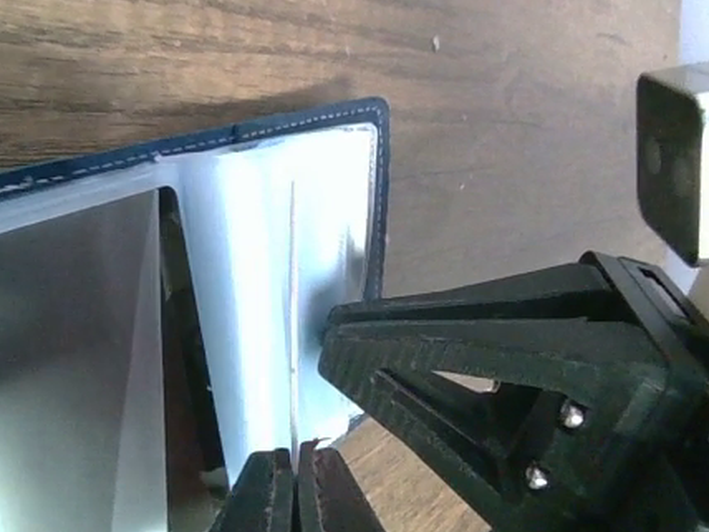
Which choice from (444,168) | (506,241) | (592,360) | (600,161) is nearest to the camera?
(592,360)

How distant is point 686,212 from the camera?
159 mm

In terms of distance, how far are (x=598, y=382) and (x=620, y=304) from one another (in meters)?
0.035

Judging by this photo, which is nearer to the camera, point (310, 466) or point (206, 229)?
point (310, 466)

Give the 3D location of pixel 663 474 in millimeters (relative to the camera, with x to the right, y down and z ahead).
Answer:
(70, 48, 155)

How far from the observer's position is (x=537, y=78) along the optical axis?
327 millimetres

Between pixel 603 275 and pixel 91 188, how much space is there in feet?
0.480

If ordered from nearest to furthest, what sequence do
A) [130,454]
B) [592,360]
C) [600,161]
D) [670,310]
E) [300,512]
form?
[300,512], [130,454], [592,360], [670,310], [600,161]

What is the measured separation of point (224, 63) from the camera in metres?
0.157

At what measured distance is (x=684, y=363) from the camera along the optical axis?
0.155 meters

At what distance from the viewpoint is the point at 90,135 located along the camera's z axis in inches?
5.05

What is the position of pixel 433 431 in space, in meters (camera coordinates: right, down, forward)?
(0.021, 0.045, 0.179)

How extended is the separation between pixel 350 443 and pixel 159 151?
0.404 feet

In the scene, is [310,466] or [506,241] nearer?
[310,466]

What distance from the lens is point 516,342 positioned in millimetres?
164

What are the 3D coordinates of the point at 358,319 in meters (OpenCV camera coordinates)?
(0.001, 0.015, 0.182)

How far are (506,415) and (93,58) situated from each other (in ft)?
0.481

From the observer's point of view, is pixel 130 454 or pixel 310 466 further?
pixel 130 454

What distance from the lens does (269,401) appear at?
0.526ft

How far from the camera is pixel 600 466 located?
0.532ft

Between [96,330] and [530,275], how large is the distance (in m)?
0.125

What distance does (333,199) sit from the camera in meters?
0.176
